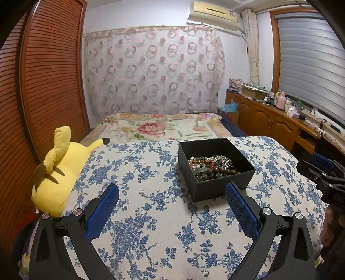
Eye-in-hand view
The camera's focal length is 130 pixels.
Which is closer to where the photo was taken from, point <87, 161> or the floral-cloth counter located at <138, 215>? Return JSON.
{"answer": "floral-cloth counter located at <138, 215>"}
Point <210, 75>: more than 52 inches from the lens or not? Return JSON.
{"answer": true}
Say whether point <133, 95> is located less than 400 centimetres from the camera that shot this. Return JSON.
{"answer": true}
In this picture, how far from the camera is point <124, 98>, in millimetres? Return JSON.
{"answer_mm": 1923}
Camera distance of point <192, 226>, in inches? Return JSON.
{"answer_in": 7.4}
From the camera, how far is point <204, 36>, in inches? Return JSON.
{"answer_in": 60.9}
